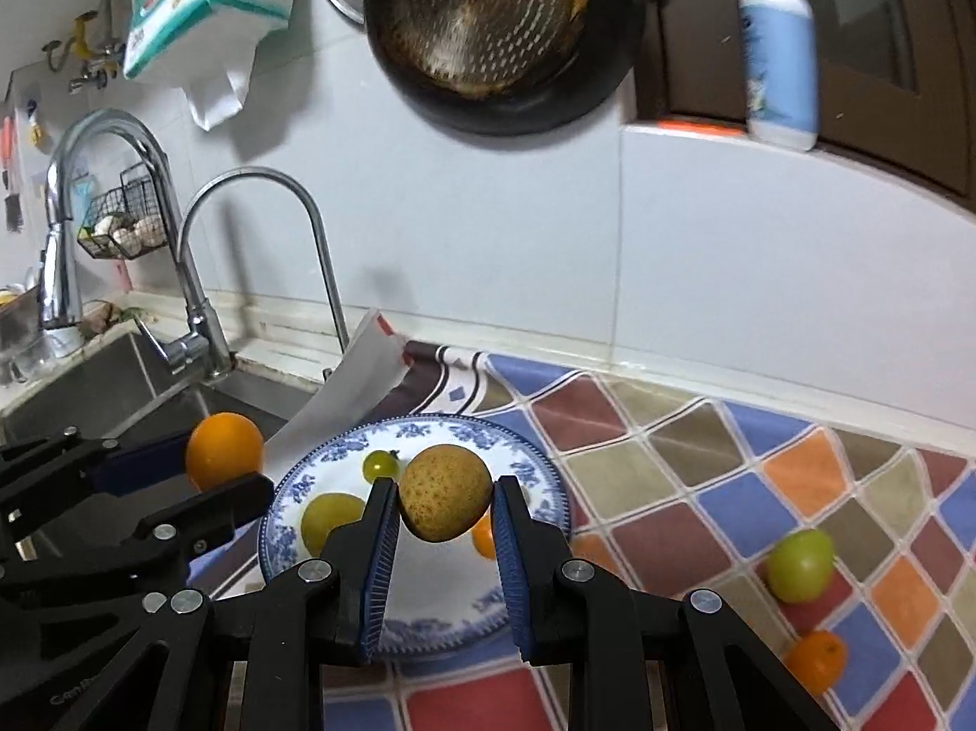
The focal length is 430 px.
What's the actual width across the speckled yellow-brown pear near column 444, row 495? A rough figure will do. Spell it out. twenty-seven millimetres
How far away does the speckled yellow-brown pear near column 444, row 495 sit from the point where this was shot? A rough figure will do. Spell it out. one hundred eleven millimetres
